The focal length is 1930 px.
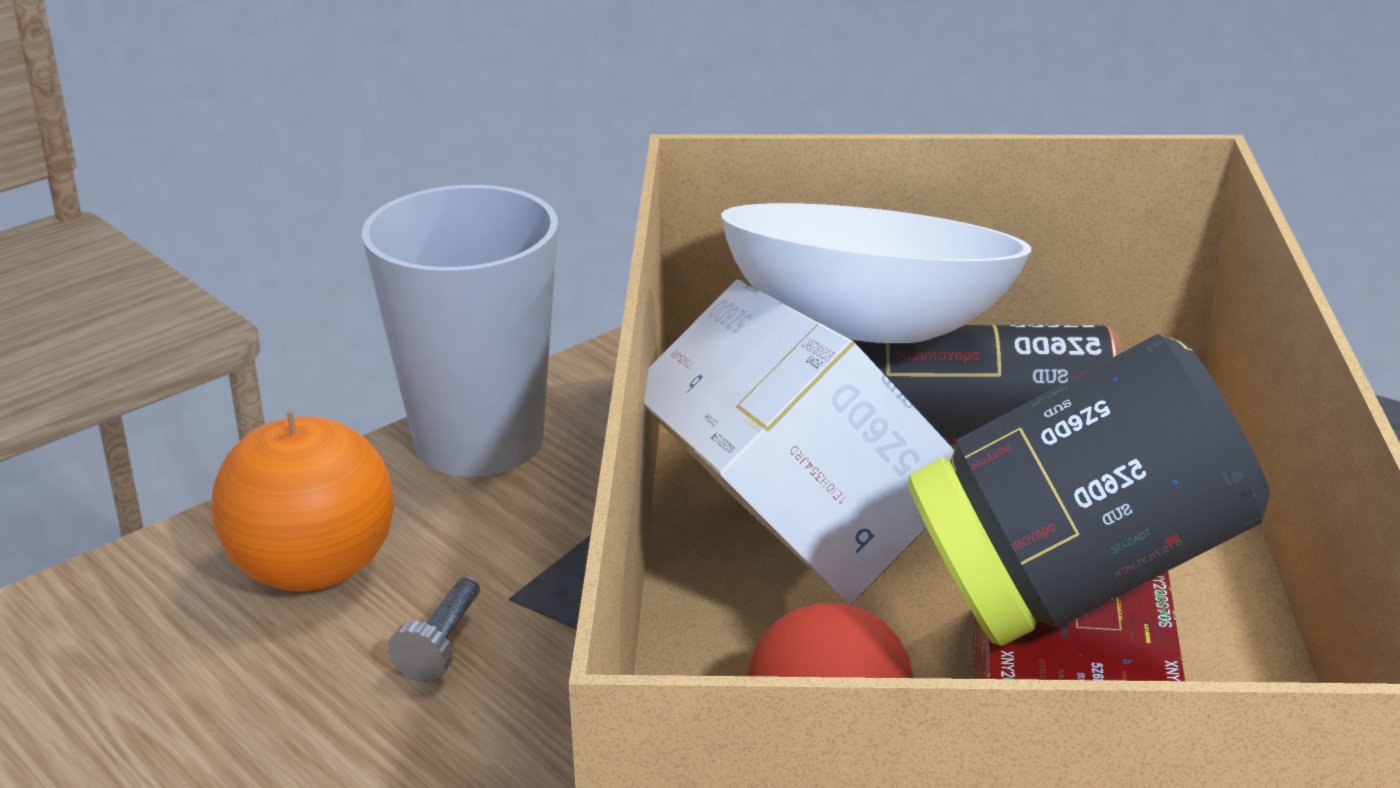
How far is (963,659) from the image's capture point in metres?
0.72

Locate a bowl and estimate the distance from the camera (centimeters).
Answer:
[870,280], 72.9 centimeters

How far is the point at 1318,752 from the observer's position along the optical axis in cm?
53.5

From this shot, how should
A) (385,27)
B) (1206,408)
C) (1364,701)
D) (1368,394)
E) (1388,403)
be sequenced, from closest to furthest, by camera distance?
(1364,701) → (1206,408) → (1368,394) → (1388,403) → (385,27)

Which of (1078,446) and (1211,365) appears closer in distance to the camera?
(1078,446)

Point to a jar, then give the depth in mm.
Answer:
[1091, 490], 570 mm

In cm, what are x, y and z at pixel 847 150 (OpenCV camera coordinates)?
(6.5, -10.8, 85.4)

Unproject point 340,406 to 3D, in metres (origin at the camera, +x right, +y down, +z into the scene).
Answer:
(-0.504, 0.018, 2.713)

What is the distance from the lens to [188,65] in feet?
12.64

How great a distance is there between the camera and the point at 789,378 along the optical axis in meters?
0.68

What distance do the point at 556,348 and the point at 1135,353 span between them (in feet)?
7.49

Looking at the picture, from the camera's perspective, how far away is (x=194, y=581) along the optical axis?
2.560 feet

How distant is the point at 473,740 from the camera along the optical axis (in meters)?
0.69

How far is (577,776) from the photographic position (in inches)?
21.64

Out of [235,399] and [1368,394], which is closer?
[1368,394]

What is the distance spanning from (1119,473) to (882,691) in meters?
0.10

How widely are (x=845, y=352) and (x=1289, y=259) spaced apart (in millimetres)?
202

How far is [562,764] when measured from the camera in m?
0.68

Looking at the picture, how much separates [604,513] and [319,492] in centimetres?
17.6
